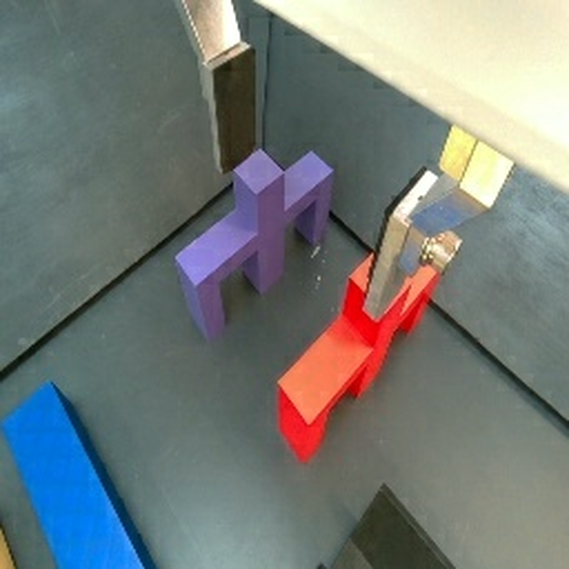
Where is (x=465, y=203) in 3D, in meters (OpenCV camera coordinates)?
(0.054, -0.018, 0.099)

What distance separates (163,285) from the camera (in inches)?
13.87

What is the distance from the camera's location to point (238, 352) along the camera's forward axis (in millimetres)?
318

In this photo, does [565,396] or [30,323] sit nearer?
[565,396]

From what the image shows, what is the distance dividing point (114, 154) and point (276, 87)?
0.20 m

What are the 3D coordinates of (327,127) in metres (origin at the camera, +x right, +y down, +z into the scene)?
(0.055, -0.131, 0.380)

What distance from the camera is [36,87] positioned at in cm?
30.2

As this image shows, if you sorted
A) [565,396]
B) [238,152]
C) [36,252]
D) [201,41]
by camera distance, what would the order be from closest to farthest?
[201,41]
[238,152]
[565,396]
[36,252]

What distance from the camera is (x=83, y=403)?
296mm

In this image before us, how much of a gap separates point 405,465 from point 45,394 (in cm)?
28.0

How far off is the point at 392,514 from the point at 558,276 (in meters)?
0.18

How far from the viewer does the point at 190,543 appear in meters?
0.25

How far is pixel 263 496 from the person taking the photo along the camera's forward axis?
0.861 feet

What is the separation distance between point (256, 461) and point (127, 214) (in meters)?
0.22

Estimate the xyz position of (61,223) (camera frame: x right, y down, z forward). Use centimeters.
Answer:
(-20.0, -4.4, 31.9)

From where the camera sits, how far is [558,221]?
247 millimetres

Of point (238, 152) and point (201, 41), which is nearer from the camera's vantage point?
point (201, 41)

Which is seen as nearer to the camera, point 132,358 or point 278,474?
point 278,474

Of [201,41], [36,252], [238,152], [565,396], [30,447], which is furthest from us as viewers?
[36,252]

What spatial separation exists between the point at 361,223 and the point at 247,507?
0.23 meters

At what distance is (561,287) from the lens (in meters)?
0.26

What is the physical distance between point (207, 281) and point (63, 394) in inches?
6.01

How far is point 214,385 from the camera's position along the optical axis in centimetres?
30.3
